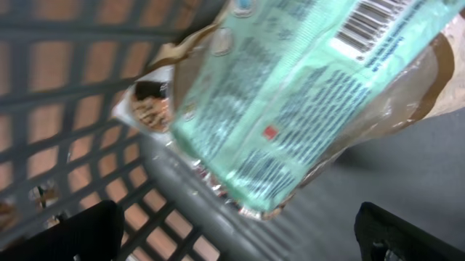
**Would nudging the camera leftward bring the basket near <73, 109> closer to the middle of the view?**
yes

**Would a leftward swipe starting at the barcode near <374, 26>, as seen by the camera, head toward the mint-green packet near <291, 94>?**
yes

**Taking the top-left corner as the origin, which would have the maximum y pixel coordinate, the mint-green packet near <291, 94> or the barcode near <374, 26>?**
the mint-green packet

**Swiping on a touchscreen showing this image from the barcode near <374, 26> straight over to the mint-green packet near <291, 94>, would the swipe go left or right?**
left

